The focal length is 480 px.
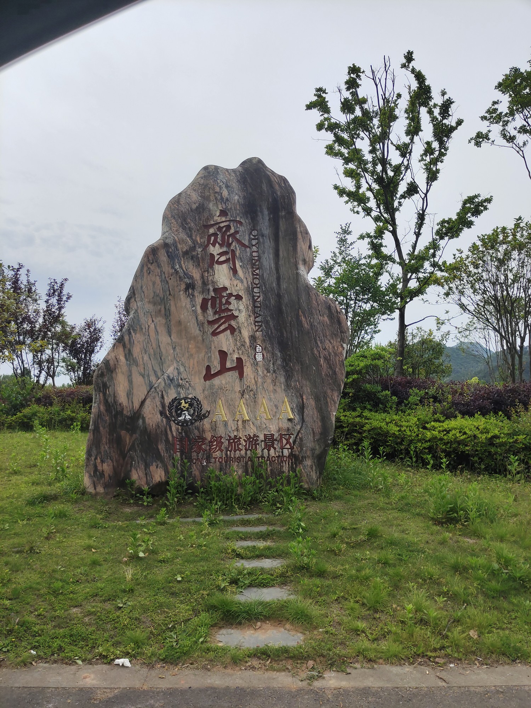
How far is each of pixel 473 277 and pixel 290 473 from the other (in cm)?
1067

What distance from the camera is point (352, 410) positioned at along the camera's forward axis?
30.0 feet

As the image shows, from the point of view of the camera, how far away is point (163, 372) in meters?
5.45

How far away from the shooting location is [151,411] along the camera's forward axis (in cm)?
532

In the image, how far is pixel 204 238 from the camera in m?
5.78

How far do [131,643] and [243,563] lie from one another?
3.67 feet

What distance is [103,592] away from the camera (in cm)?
324

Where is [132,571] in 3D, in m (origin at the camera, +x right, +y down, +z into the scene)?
(-0.97, 1.58, 3.49)

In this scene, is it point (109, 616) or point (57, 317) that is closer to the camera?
point (109, 616)

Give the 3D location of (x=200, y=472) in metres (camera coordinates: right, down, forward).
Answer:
(-0.72, 1.32, 5.32)

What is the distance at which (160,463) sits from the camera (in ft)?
17.3

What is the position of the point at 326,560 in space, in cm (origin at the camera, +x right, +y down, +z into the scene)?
(47, 160, 370)

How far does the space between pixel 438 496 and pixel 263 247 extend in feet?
11.2

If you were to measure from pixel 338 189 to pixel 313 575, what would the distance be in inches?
465

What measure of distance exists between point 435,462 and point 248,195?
4.56 m

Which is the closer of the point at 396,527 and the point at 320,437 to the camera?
the point at 396,527

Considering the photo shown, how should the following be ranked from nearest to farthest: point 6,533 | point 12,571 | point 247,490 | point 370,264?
point 12,571 → point 6,533 → point 247,490 → point 370,264

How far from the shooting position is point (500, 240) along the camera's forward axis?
517 inches

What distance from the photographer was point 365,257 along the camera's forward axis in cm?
1345

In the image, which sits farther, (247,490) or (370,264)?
(370,264)

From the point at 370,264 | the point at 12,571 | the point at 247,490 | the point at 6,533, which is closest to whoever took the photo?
the point at 12,571

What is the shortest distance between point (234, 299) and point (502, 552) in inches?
145

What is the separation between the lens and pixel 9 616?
296cm
